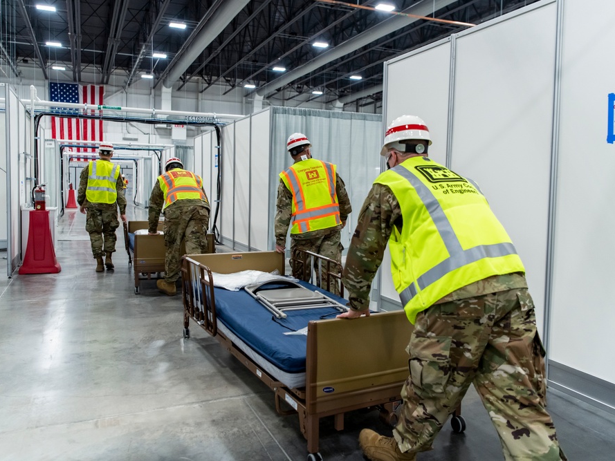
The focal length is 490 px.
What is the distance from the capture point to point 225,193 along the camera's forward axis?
1005 centimetres

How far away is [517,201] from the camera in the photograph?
357 cm

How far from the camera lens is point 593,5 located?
3.04 metres

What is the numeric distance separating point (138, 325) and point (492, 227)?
367cm

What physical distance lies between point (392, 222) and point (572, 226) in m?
1.67

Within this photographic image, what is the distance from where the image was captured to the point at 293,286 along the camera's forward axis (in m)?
4.01

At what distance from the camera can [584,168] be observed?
10.2 ft

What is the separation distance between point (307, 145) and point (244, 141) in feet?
15.1

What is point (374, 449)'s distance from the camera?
230 cm

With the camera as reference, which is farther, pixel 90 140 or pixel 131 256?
pixel 90 140

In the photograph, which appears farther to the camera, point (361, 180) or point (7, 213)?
point (361, 180)

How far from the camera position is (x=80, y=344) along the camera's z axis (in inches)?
160

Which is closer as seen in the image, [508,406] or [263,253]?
[508,406]

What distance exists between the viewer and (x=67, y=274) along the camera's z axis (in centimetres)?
704

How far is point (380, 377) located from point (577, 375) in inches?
58.1

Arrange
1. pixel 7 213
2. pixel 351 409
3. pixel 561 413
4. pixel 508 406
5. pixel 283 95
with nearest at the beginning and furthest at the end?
pixel 508 406 → pixel 351 409 → pixel 561 413 → pixel 7 213 → pixel 283 95

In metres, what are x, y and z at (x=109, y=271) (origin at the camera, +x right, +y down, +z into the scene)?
(-3.01, 0.63, 7.36)

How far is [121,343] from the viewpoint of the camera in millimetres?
4137

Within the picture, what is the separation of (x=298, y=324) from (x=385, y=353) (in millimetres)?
680

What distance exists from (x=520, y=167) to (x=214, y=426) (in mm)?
2681

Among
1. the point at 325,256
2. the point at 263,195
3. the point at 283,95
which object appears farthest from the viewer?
the point at 283,95

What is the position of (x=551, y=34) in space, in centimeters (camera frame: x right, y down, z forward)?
(161, -129, 328)

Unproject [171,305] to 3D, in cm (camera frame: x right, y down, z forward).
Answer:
(-154, 85, 550)
